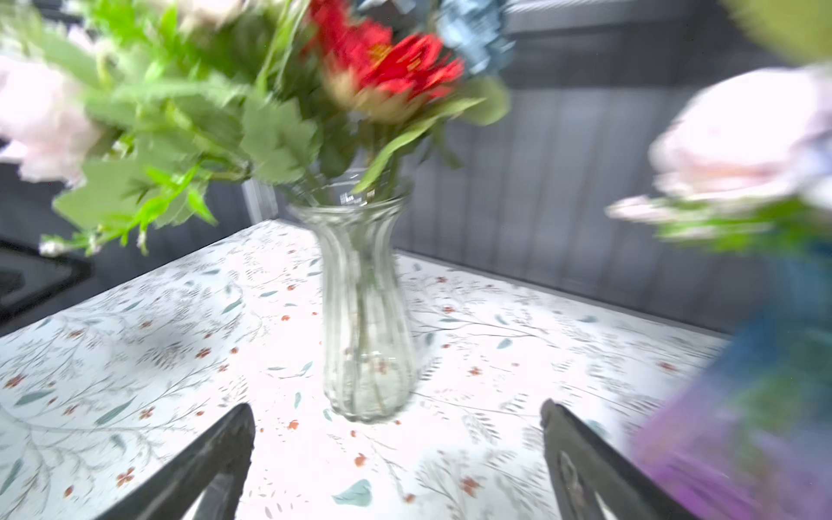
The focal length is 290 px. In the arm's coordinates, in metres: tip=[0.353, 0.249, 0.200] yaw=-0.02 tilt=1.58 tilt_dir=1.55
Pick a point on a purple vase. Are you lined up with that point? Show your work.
Purple vase: pixel (742, 428)
Going straight down, the gripper lands: below the picture
Gap right in the picture ≈ 0.203 m
Gap up in the picture ≈ 0.046 m
Picture right, in the arm's axes = (cos(yaw), sin(yaw)) = (cos(-0.02), sin(-0.02)) = (1.000, -0.020)
Picture up, in the arm's axes = (-sin(yaw), cos(yaw)) = (0.020, 1.000)
Move = gap right × picture right + gap up × picture up = 0.203 × (1.000, -0.020) + 0.046 × (0.020, 1.000) = (0.204, 0.042) m
Goal = tip + move = (0.353, 0.249) + (0.204, 0.042) = (0.557, 0.291) m
Distance to move = √(0.204² + 0.042²) = 0.208 m
Lined up (within 0.02 m)? 0.208 ≥ 0.02, so no
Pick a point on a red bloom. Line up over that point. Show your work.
Red bloom: pixel (387, 67)
Going straight down, the gripper lands: below the picture
Gap right in the picture ≈ -0.004 m
Gap up in the picture ≈ 0.113 m
Picture right, in the arm's axes = (cos(yaw), sin(yaw)) = (cos(-0.02), sin(-0.02)) = (1.000, -0.020)
Picture up, in the arm's axes = (-sin(yaw), cos(yaw)) = (0.020, 1.000)
Move = gap right × picture right + gap up × picture up = -0.004 × (1.000, -0.020) + 0.113 × (0.020, 1.000) = (-0.002, 0.113) m
Goal = tip + move = (0.353, 0.249) + (-0.002, 0.113) = (0.351, 0.362) m
Distance to move = √((-0.002)² + 0.113²) = 0.113 m
Already lined up (within 0.02 m)? 0.113 ≥ 0.02, so no
